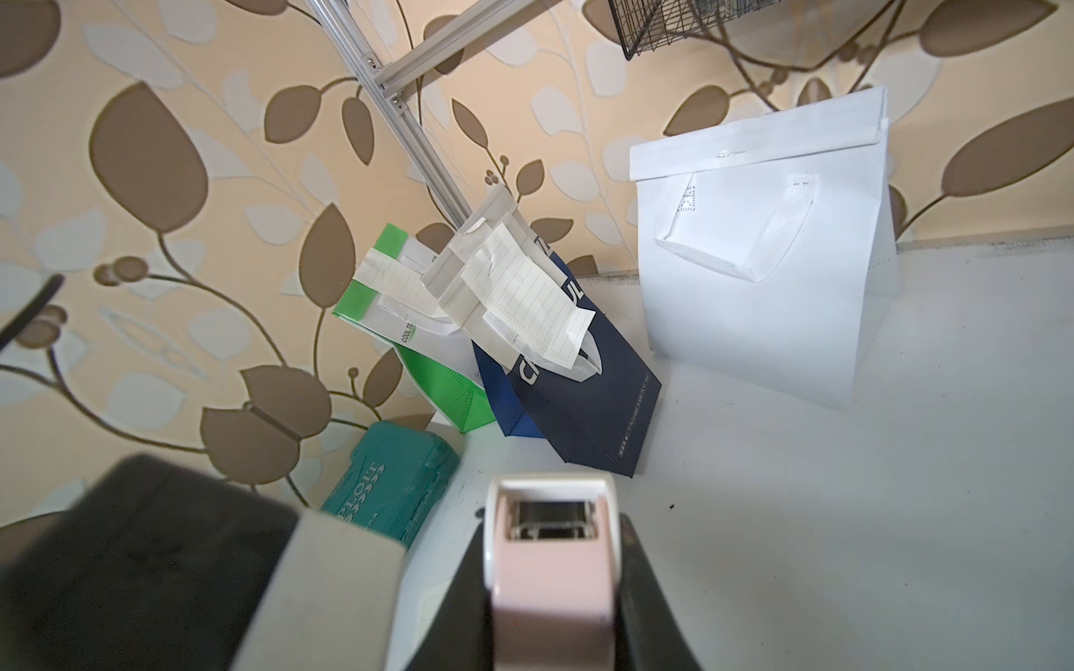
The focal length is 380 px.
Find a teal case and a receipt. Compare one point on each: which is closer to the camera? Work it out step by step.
Teal case: pixel (404, 462), depth: about 54.3 cm
Receipt: pixel (512, 287), depth: about 36.7 cm
Depths: 36.7 < 54.3
Closer to the camera: receipt
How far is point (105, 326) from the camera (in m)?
0.416
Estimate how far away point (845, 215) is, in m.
0.308
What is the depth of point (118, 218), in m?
0.423
